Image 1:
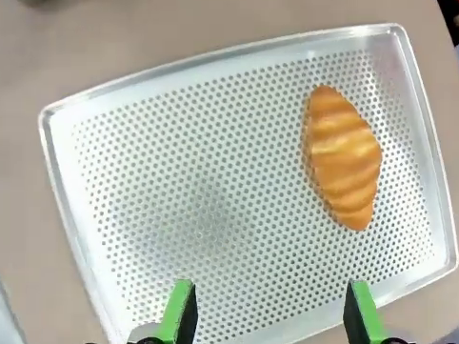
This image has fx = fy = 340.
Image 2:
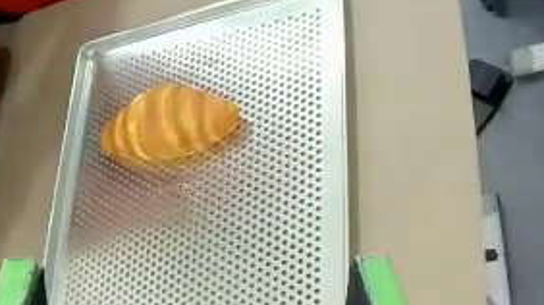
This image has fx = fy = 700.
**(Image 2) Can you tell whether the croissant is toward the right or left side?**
left

